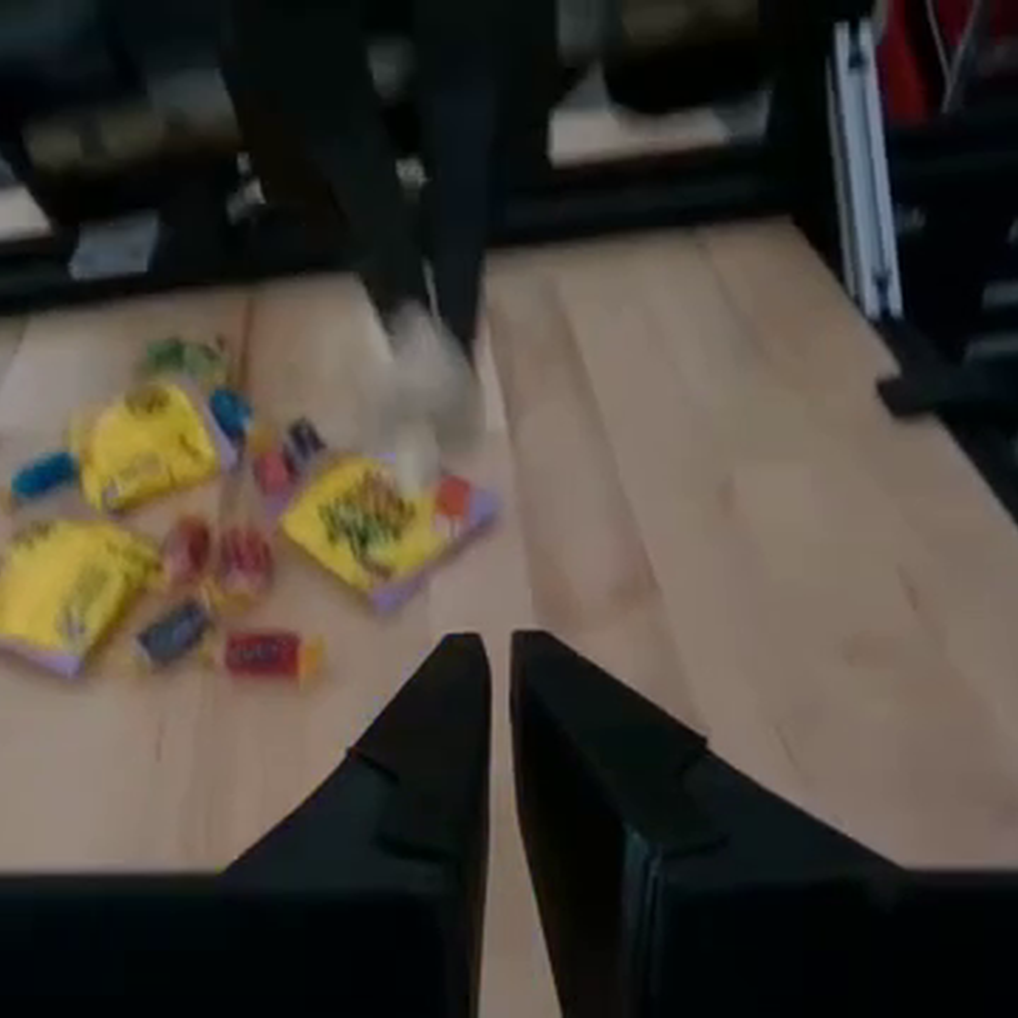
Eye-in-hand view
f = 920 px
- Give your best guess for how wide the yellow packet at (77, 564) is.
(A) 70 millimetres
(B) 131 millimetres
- (A)
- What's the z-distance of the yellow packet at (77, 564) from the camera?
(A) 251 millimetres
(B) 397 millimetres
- (B)
